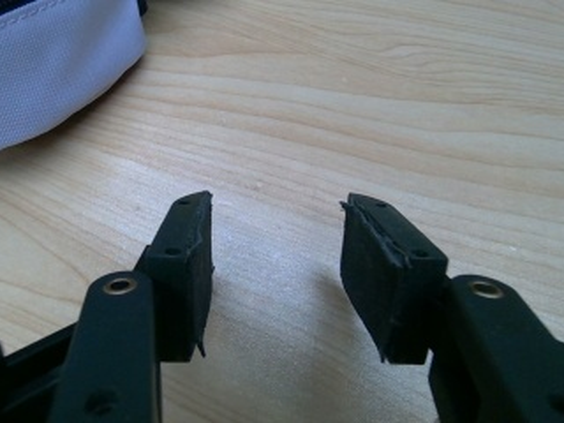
Prompt: distance from camera to the case @ [6, 80]? Roughly is fine. Don't use digits.
Response: ten centimetres

Prompt: distance from camera to pixel [136, 177]? Roughly is fine. Don't use digits.
Response: thirteen centimetres

Prompt: distance from camera to pixel [286, 25]? Roughly is fine. Don't use digits.
Response: nineteen centimetres

Prompt: distance from camera to pixel [265, 351]? Roughly is fine. Don't use digits.
Response: ten centimetres

Prompt: distance from camera to pixel [140, 53]? Roughly is fine. Don't use digits.
Response: sixteen centimetres

Prompt: distance from camera to pixel [101, 154]? Roughly is fine. Don't use digits.
Response: fourteen centimetres

Prompt: If I drew a straight line from pixel [265, 351] to pixel [136, 177], how long would it be? Roughly is fine. Don't use digits.
Response: seven centimetres

